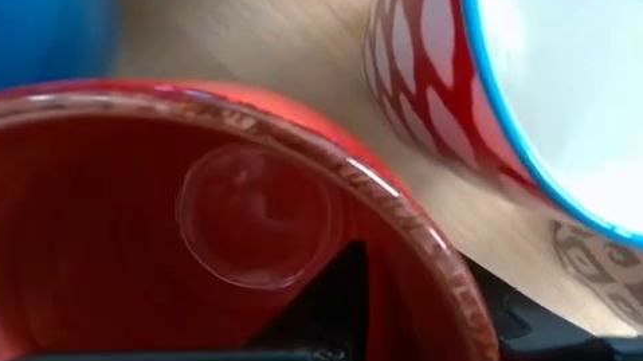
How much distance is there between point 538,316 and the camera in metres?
0.064

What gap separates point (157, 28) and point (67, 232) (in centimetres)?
7.2

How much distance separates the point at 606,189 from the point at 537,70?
2.1 cm

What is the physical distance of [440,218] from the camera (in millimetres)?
170

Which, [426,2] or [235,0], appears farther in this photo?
[235,0]

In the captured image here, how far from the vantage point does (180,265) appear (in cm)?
14.4

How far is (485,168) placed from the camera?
72 mm

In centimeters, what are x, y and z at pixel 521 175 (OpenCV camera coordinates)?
(2.9, -0.1, 6.1)

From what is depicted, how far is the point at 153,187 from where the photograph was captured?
13.4 centimetres

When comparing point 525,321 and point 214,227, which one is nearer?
point 525,321

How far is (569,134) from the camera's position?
5.8 cm

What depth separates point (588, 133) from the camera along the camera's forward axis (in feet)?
0.191

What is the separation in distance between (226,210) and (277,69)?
5.2cm

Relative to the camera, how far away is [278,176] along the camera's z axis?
148 mm

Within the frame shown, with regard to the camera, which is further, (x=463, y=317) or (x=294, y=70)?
(x=294, y=70)

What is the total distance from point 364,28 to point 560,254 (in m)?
0.123

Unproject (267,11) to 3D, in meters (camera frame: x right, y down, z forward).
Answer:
(-0.018, -0.058, 0.151)

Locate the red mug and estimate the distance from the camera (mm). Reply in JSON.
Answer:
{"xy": [187, 250], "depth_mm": 147}
